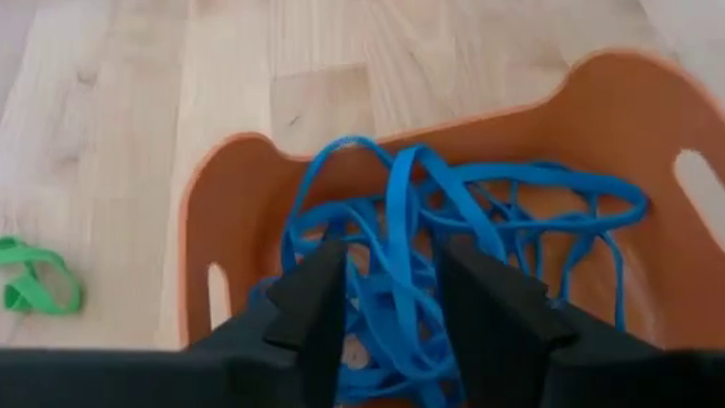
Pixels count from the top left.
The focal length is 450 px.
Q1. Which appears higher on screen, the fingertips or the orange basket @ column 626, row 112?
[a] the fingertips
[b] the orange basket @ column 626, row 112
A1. [b] the orange basket @ column 626, row 112

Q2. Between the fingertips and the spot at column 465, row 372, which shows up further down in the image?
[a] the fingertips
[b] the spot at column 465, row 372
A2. [b] the spot at column 465, row 372

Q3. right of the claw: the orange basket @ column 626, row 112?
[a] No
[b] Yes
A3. [b] Yes

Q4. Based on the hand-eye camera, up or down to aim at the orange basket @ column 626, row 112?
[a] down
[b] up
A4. [b] up

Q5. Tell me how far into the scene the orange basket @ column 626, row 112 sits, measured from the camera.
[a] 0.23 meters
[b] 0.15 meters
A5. [b] 0.15 meters

